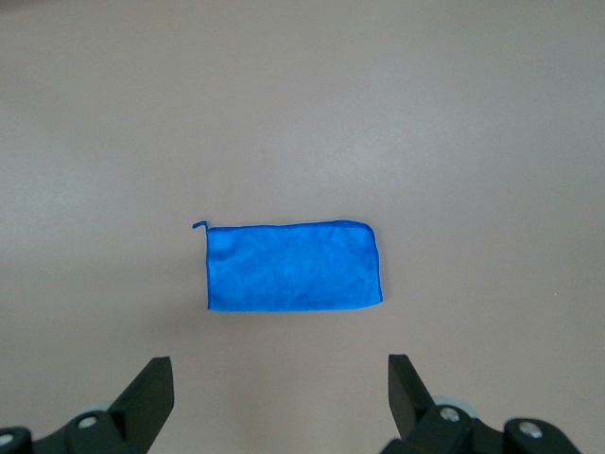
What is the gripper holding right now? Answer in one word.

Nothing

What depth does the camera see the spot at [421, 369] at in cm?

63.1

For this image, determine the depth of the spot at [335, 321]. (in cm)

62.9

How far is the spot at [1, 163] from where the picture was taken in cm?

62.3

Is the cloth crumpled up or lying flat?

Lying flat, neatly folded

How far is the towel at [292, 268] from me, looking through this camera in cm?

61.9

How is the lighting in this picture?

Soft and fairly even

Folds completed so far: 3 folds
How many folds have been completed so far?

3 folds have been completed so far.

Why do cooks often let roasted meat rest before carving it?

So it keeps more of its juices

